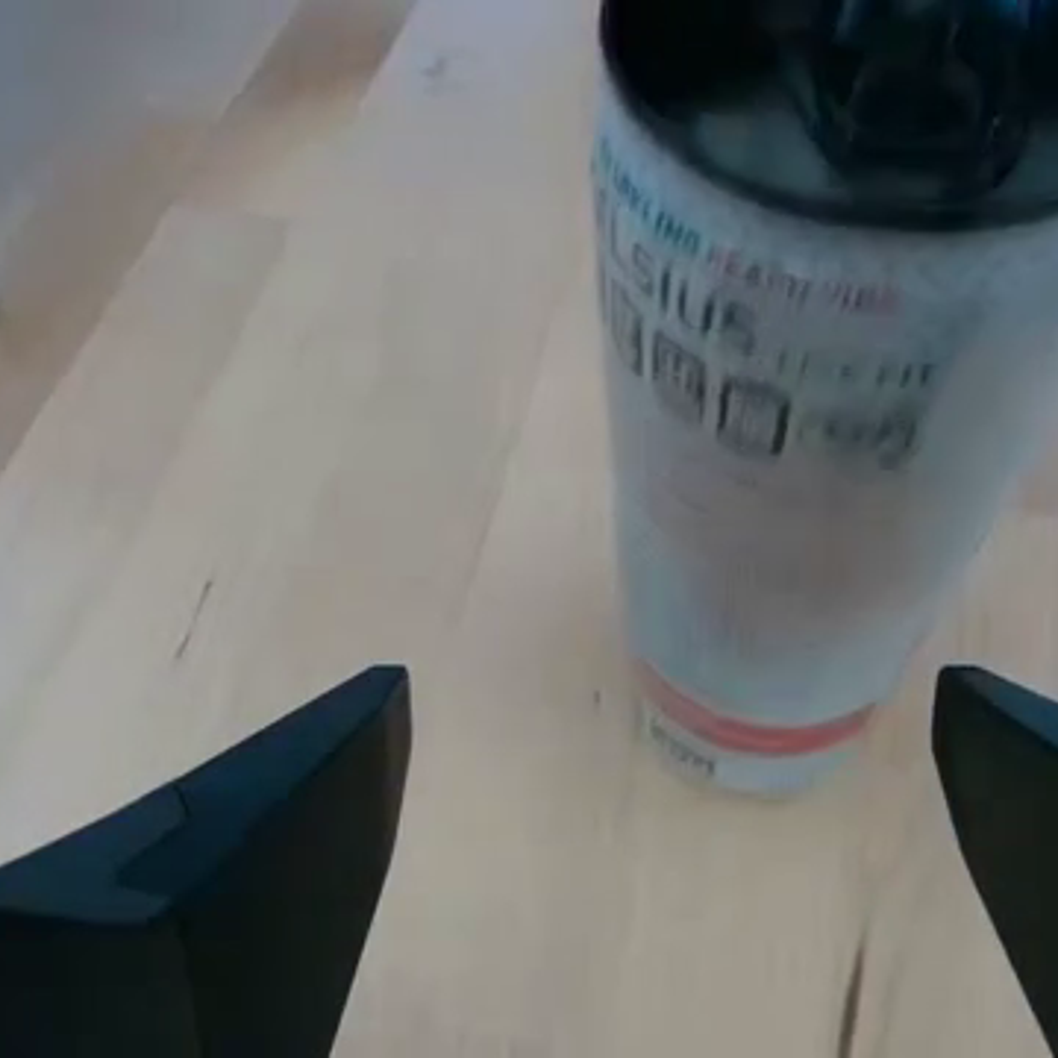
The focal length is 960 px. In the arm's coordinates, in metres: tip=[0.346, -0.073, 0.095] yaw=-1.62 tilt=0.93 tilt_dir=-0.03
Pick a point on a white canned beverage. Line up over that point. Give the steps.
White canned beverage: pixel (847, 318)
Where the gripper would land: (646, 903)
Error right in the picture ≈ 0.016 m
Error up in the picture ≈ 0.022 m
Picture right, in the arm's axes = (cos(yaw), sin(yaw)) = (cos(-1.62), sin(-1.62)) = (-0.049, -0.999)
Picture up, in the arm's axes = (-sin(yaw), cos(yaw)) = (0.999, -0.049)
Move = error right × picture right + error up × picture up = 0.016 × (-0.049, -0.999) + 0.022 × (0.999, -0.049) = (0.021, -0.017) m
Goal = tip + move = (0.346, -0.073) + (0.021, -0.017) = (0.367, -0.090) m
Length of the move = √(0.021² + (-0.017)²) = 0.027 m
Lined up before moving (within 0.02 m)? 0.027 ≥ 0.02, so no
